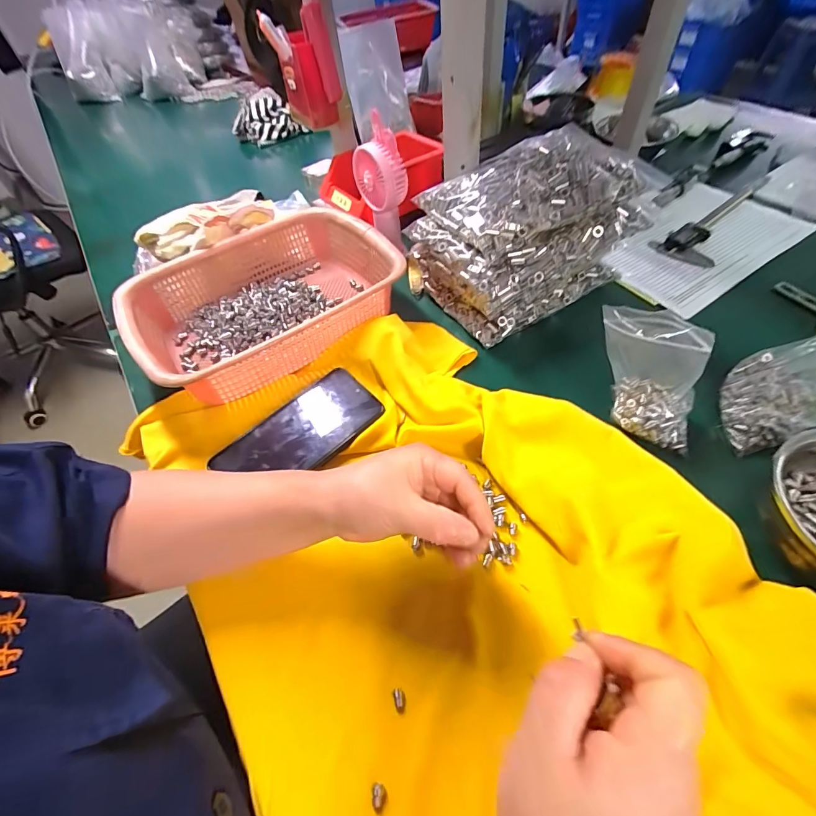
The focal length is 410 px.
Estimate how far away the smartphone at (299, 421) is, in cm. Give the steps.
Edges: (211, 470), (347, 372)
Physical span across the line of sight: about 16.2 cm
Apparent span = sqrt((347 - 211)^2 + (470 - 372)^2) = 168 px
Distance = focal length * physical span / apparent span = 410 * 16.2 / 168 = 39.5 cm
